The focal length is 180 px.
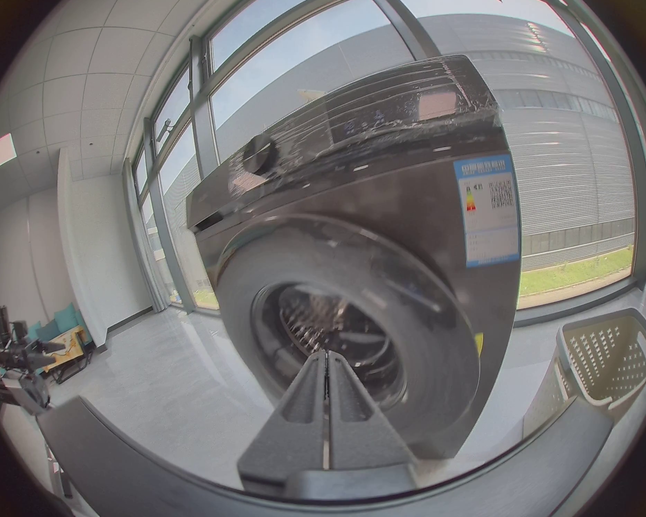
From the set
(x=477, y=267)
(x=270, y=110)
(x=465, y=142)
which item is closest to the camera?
(x=465, y=142)

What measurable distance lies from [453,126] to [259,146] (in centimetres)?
23.5

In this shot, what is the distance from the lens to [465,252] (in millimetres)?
158

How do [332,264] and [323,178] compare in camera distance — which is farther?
[332,264]

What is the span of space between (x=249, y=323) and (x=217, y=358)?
3.375 feet

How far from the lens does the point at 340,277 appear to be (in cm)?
23.3

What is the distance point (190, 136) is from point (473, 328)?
2.15m

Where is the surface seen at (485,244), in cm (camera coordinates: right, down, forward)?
(16.7, -1.5, 14.6)

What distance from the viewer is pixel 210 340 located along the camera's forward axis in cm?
127.8

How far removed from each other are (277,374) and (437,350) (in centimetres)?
34.1

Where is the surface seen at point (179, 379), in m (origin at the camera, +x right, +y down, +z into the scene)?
(-0.913, 0.775, 0.820)

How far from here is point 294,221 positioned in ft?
0.77

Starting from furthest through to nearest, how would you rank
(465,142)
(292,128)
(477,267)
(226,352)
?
(226,352) → (292,128) → (477,267) → (465,142)

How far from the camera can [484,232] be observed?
0.14 metres

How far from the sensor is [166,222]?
182.7cm

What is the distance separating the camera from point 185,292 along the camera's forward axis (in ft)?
6.49

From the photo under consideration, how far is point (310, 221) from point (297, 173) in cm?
6.1

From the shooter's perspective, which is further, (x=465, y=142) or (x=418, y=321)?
(x=418, y=321)

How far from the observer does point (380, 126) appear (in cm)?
15.1

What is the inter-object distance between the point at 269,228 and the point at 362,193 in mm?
144

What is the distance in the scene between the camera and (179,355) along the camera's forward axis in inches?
43.46

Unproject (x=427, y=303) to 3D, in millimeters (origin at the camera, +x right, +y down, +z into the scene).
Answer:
(125, 54, 193)

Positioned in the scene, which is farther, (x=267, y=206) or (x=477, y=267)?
(x=267, y=206)
